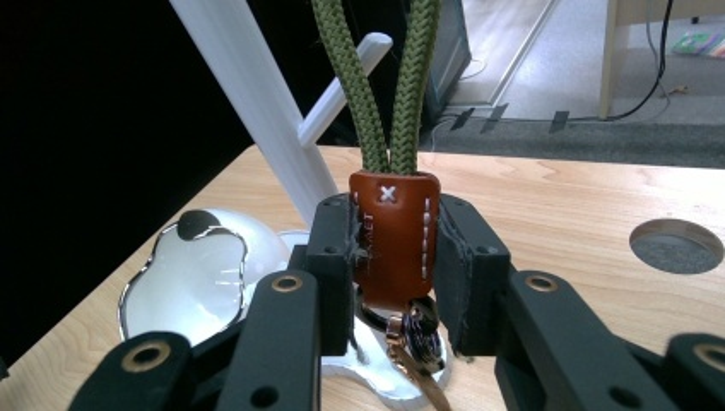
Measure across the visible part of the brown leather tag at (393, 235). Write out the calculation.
Real span ≈ 3.4 cm
Edge pixels: (391, 308), (395, 175)
Apparent span = √((395 − 391)² + (308 − 175)²) = 133 px
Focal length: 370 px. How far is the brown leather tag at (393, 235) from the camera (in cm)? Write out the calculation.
Distance from the camera = focal length × real span / apparent span = 370 × 3.4 / 133 = 9.5 cm
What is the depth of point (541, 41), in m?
1.880
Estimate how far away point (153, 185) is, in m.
0.933
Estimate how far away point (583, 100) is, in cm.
142.7
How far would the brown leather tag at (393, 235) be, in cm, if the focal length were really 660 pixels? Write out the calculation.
Distance from the camera = focal length × real span / apparent span = 660 × 3.4 / 133 = 16.9 cm
